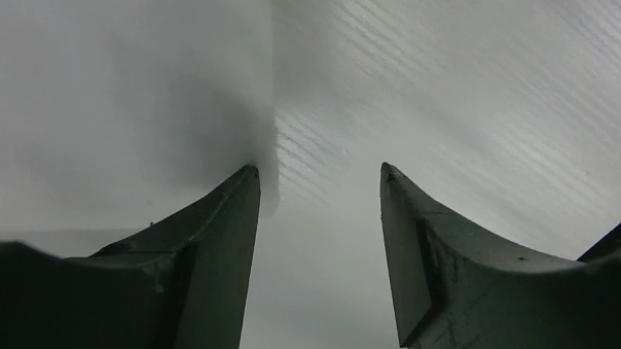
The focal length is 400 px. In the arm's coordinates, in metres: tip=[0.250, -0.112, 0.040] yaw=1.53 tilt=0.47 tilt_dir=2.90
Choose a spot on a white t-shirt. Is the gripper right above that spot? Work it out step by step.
White t-shirt: pixel (136, 51)
Where the gripper would land: (312, 144)
Error right in the picture ~ -0.065 m
Error up in the picture ~ 0.044 m
Picture right, in the arm's axes = (cos(yaw), sin(yaw)) = (cos(1.53), sin(1.53)) = (0.041, 0.999)
Picture up, in the arm's axes = (-sin(yaw), cos(yaw)) = (-0.999, 0.041)
Move = error right * picture right + error up * picture up = -0.065 * (0.041, 0.999) + 0.044 * (-0.999, 0.041) = (-0.047, -0.063) m
Goal = tip + move = (0.250, -0.112) + (-0.047, -0.063) = (0.203, -0.175) m
Distance to move = sqrt((-0.047)**2 + (-0.063)**2) = 0.079 m
Lined up (within 0.02 m)? 0.079 >= 0.02, so no
